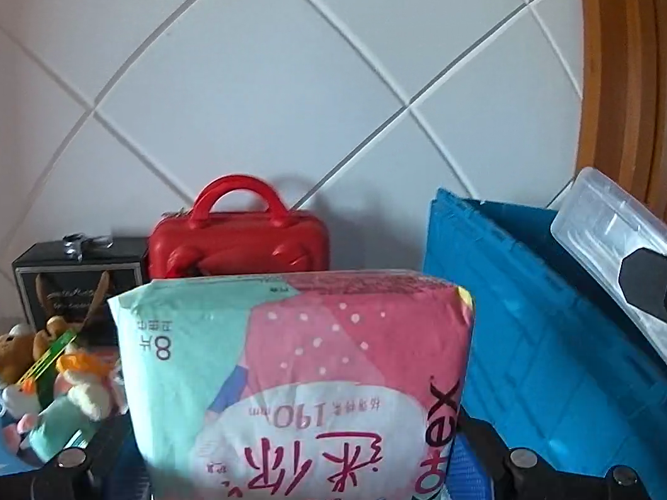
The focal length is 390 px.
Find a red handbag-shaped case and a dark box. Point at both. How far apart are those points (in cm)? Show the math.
Red handbag-shaped case: pixel (275, 240), depth ~ 59.0 cm
Dark box: pixel (62, 271), depth ~ 59.4 cm
Gap in the image plane ~ 38.2 cm
Depth gap = 59.4 - 59.0 = 0.4 cm
Straight-line distance = sqrt(gap in the image plane**2 + depth gap**2) = sqrt(38.2**2 + 0.4**2) = 38.2 cm
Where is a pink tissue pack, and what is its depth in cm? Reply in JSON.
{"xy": [293, 407], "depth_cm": 8.0}
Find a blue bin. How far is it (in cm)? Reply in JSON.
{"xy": [562, 373], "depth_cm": 22.3}
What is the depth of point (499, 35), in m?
0.618
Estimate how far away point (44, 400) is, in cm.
40.9
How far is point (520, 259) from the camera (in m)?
0.309
